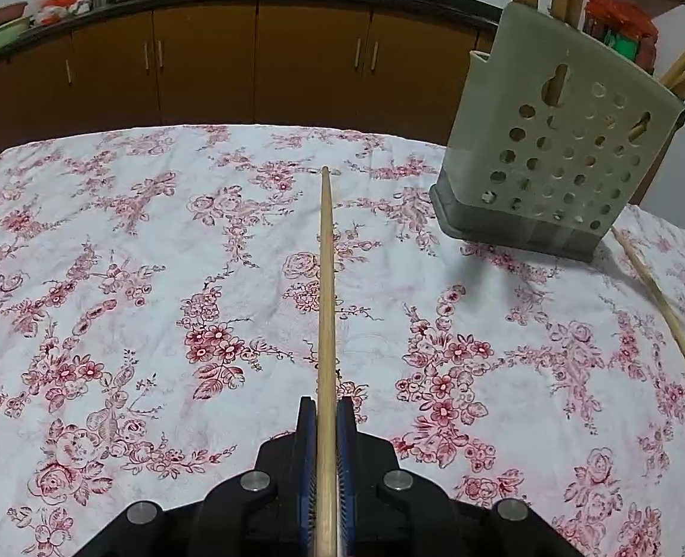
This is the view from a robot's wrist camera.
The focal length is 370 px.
point (231, 299) camera range (cm): 16.0
straight-line distance point (625, 300) to point (250, 365) (cm): 25.2
point (630, 325) camera range (cm): 19.1
point (267, 80) ↔ point (186, 241) distance (cm): 122.2
point (186, 241) camera depth (cm): 18.5
direct distance point (630, 325)–point (330, 125) (cm): 129.9
